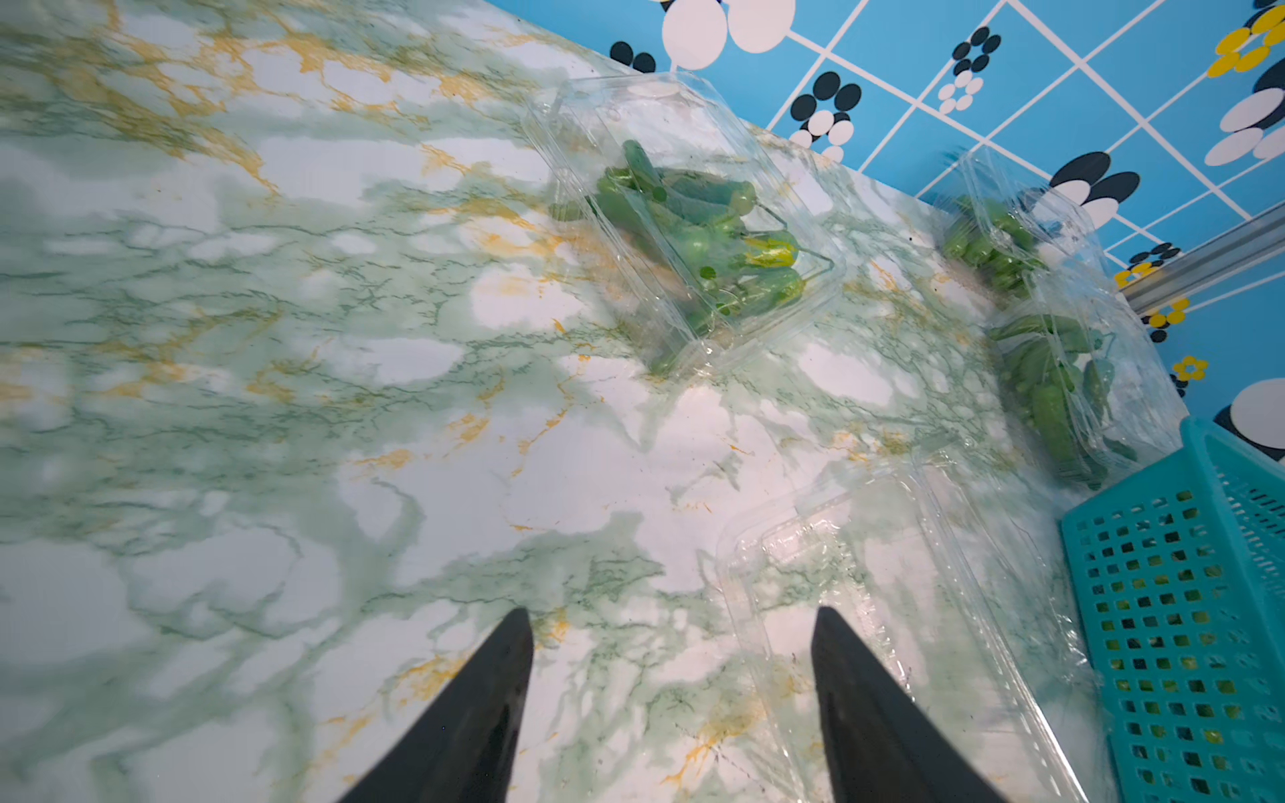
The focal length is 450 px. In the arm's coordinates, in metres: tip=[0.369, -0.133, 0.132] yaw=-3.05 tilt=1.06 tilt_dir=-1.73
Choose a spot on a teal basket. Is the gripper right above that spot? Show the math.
Teal basket: pixel (1175, 542)
Spot straight below the gripper: (547, 646)
Error right in the image ≈ 0.363 m
Error up in the image ≈ 0.053 m
Image right, in the arm's axes = (cos(yaw), sin(yaw)) = (cos(-3.05), sin(-3.05)) = (-0.996, -0.091)
Image up, in the arm's axes = (-sin(yaw), cos(yaw)) = (0.091, -0.996)
Move = error right × image right + error up × image up = 0.363 × (-0.996, -0.091) + 0.053 × (0.091, -0.996) = (-0.357, -0.086) m
Target = tip + move = (0.369, -0.133) + (-0.357, -0.086) = (0.012, -0.219) m
Length of the move = √((-0.357)² + (-0.086)²) = 0.367 m
Lined up (within 0.02 m)? 0.367 ≥ 0.02, so no
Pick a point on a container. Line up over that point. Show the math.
Container: pixel (703, 246)
Spot straight below the gripper: (547, 646)
Error right in the image ≈ 0.048 m
Error up in the image ≈ 0.178 m
Image right, in the arm's axes = (cos(yaw), sin(yaw)) = (cos(-3.05), sin(-3.05)) = (-0.996, -0.091)
Image up, in the arm's axes = (-sin(yaw), cos(yaw)) = (0.091, -0.996)
Move = error right × image right + error up × image up = 0.048 × (-0.996, -0.091) + 0.178 × (0.091, -0.996) = (-0.032, -0.182) m
Target = tip + move = (0.369, -0.133) + (-0.032, -0.182) = (0.337, -0.315) m
Length of the move = √((-0.032)² + (-0.182)²) = 0.185 m
Lined up before the move (within 0.02 m)? 0.185 ≥ 0.02, so no
